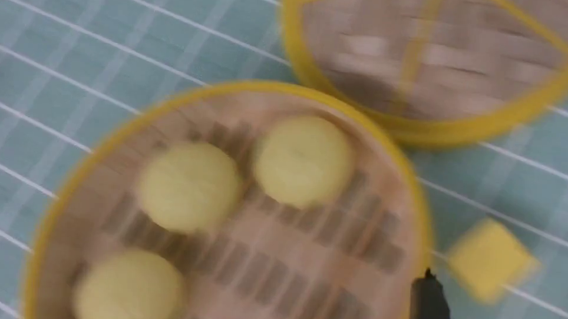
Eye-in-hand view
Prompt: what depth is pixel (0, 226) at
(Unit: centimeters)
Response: 39.2 centimeters

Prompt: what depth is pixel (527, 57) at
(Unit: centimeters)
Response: 29.1 centimeters

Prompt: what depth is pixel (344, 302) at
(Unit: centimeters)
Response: 27.7 centimeters

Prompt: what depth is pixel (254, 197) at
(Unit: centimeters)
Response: 30.8 centimeters

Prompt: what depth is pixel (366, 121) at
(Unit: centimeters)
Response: 28.3 centimeters

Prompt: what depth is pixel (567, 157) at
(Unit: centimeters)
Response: 30.8 centimeters

